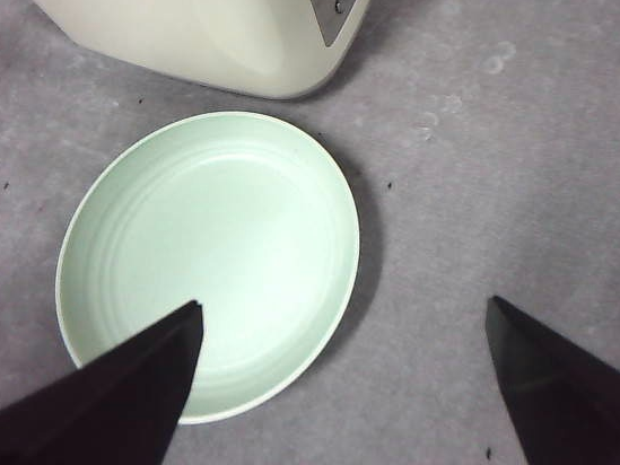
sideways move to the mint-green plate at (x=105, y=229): left: 166 mm
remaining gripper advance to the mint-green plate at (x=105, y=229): 218 mm
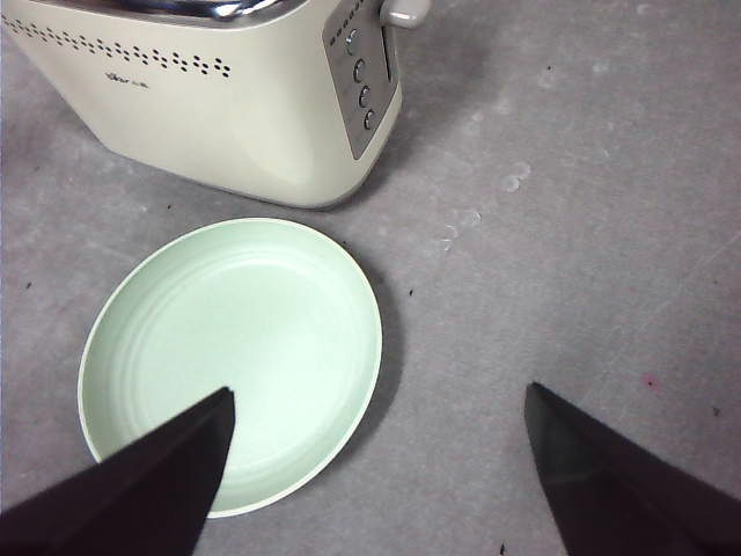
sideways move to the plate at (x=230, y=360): left: 103 mm
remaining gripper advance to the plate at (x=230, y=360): 210 mm
